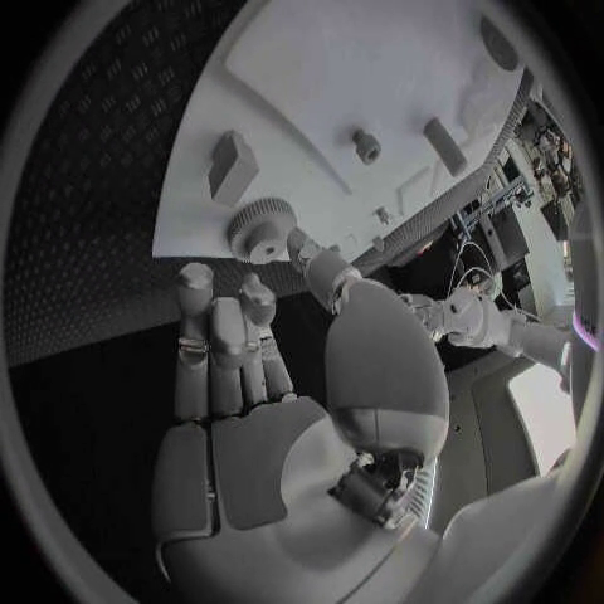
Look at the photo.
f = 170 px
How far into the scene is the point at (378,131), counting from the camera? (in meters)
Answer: 0.079 meters from the camera.
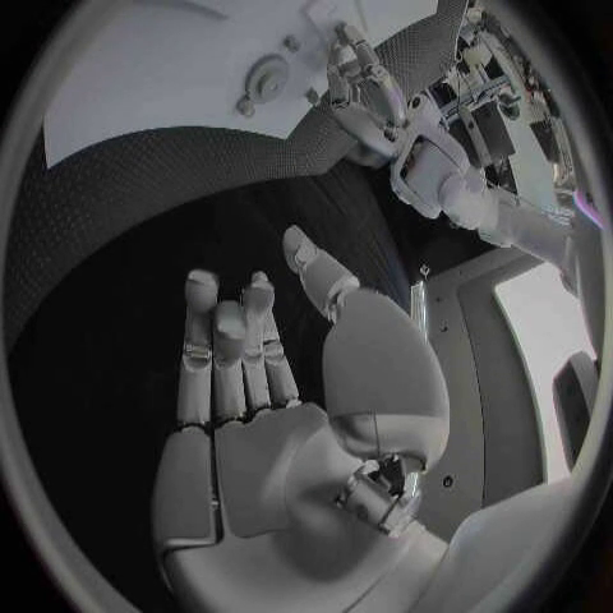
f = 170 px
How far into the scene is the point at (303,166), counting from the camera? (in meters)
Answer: 0.517 meters from the camera.
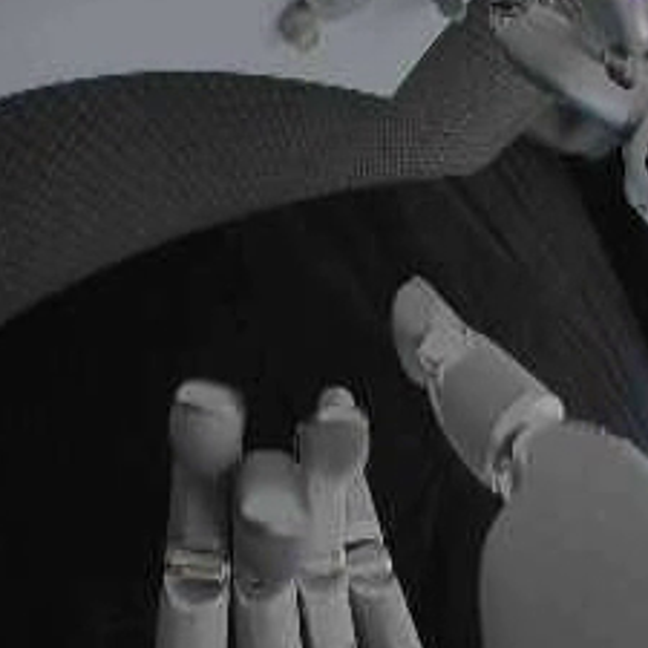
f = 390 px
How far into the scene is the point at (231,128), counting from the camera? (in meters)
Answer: 0.290 meters from the camera.
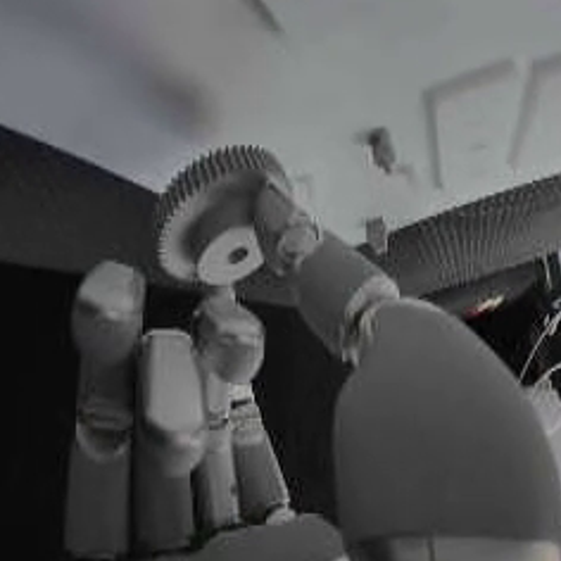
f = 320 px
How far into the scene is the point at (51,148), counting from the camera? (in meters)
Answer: 0.136 meters from the camera.
